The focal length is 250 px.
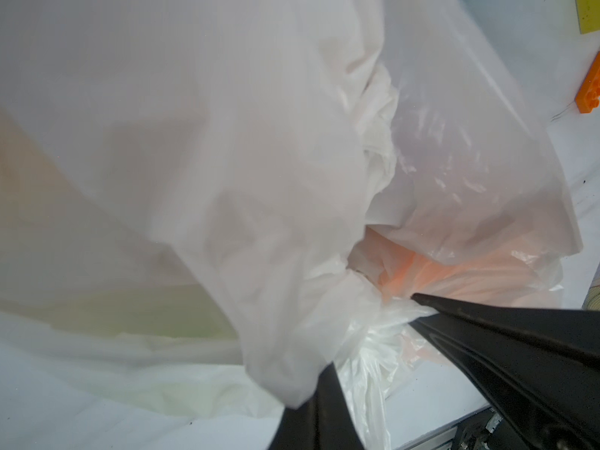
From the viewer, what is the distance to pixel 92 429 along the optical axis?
0.593 ft

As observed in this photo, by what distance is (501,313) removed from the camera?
0.310 ft

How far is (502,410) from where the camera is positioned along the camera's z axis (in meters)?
0.106

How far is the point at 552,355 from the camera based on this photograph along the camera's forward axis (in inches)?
3.25

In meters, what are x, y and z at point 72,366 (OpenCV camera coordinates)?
(-0.136, 0.080, 0.163)

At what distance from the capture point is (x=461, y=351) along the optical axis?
107mm

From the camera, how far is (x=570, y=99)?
0.969 feet

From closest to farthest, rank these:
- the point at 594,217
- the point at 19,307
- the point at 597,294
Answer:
1. the point at 19,307
2. the point at 594,217
3. the point at 597,294

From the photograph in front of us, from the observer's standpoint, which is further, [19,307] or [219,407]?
[219,407]

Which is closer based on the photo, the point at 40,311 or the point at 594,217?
the point at 40,311

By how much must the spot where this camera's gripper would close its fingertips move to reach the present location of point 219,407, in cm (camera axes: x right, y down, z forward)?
(-6.7, 8.5, 10.9)

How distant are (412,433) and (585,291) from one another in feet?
1.569

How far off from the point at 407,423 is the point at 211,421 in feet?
0.898

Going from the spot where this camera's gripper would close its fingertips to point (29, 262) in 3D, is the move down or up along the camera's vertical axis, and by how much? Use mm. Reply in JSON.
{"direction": "up", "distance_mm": 29}

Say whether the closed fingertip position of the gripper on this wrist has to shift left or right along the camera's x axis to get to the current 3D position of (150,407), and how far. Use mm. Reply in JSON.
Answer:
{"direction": "left", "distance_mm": 111}

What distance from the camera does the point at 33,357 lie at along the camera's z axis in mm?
156

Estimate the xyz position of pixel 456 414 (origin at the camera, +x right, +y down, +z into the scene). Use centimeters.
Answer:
(25.1, 28.4, 39.6)

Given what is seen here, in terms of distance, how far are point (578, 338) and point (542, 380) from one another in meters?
0.018

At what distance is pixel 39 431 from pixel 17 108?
0.178 meters

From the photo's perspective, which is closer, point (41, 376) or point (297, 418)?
point (297, 418)

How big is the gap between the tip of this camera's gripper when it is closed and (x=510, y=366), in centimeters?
7.0

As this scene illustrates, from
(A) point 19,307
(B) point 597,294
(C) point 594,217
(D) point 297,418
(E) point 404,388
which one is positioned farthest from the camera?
(B) point 597,294

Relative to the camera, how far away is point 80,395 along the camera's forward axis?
172 mm

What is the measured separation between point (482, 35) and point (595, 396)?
267mm

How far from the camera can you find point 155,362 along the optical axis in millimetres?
170

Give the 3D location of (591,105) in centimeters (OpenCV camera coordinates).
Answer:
(37.5, -14.4, 29.8)

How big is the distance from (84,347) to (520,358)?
0.726ft
